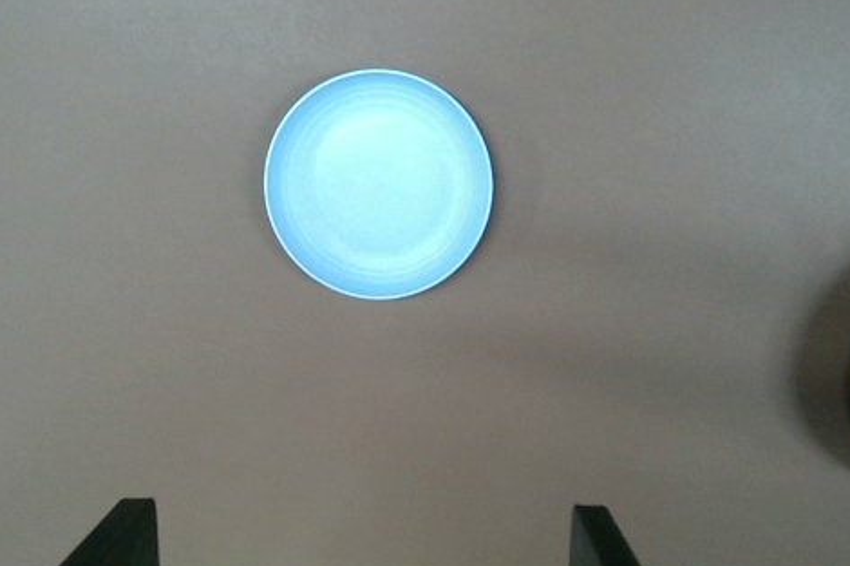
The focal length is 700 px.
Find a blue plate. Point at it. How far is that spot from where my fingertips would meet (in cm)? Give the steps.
Where the fingertips would meet: at (364, 546), depth ≈ 16.4 cm
Blue plate: at (377, 181), depth ≈ 63.0 cm
Forward = object depth - fingertip depth = 63.0 - 16.4 = 46.6 cm
Right of the fingertips ≈ -1.8 cm
Down from the fingertips ≈ -15.2 cm
Total distance = √(forward² + right² + down²) = √(46.6² + (-1.8)² + (-15.2)²) = 49.0 cm
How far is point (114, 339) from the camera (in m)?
0.69
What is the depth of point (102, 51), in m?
0.63
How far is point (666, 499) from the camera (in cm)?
68.7
